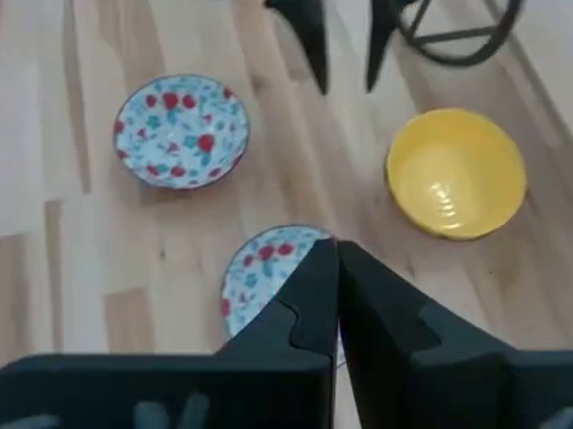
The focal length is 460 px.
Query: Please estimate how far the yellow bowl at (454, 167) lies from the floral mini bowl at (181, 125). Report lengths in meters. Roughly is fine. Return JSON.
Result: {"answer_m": 0.27}
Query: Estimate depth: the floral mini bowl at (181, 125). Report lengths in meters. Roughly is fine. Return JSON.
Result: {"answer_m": 0.46}
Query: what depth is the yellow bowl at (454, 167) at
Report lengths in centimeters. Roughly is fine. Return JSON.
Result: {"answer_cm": 45}
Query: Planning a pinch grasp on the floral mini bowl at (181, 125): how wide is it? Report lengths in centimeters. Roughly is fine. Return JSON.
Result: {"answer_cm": 12}
